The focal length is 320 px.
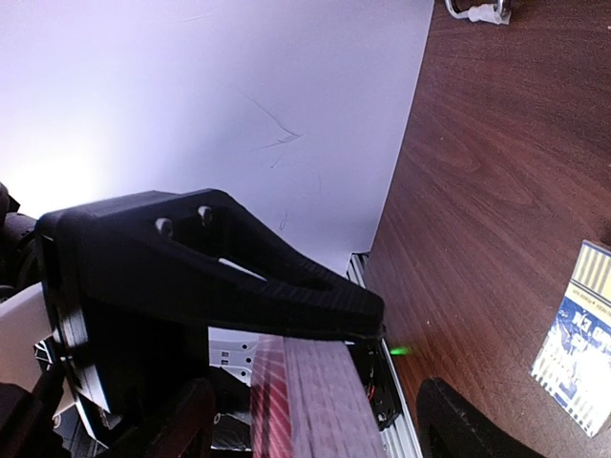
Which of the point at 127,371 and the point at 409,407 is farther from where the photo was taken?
the point at 409,407

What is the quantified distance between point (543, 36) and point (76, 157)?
0.66 metres

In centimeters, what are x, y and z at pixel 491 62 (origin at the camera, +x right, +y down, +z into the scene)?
(16.7, -15.1, 24.0)

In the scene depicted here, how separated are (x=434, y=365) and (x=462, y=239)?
0.14 metres

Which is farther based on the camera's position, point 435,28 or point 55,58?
point 55,58

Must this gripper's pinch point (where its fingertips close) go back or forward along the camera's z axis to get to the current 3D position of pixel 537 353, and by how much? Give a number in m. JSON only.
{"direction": "forward", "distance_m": 0.083}

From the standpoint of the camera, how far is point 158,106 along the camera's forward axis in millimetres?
433

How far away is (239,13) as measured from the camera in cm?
37.2

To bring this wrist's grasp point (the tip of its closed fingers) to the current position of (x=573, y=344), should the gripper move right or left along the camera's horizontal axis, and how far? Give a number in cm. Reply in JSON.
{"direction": "right", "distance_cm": 14.5}

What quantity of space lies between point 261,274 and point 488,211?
224mm

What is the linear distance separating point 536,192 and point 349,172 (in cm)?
33.6

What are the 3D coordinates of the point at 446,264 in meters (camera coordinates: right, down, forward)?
(0.138, 0.039, 0.308)

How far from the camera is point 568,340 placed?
5.32 inches

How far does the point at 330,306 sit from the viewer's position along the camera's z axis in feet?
0.25

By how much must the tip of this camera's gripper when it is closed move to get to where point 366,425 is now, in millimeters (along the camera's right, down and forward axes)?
(8, -19, -43)

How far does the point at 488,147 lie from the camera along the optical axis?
0.825ft

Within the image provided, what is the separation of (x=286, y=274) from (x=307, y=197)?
440mm

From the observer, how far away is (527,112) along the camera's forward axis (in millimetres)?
201

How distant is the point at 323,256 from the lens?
1.986 ft

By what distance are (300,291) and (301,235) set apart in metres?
0.50

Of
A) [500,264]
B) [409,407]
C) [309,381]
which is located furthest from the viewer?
[409,407]

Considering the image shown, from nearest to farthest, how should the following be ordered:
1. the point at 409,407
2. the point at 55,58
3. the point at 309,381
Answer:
the point at 309,381, the point at 409,407, the point at 55,58

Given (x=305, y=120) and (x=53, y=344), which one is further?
(x=305, y=120)

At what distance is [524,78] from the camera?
20.1 cm

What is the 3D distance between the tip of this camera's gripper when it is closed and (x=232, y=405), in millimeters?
60

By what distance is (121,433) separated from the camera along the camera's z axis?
0.10 m

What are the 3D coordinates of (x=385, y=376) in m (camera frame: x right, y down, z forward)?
(0.099, 0.198, 0.389)
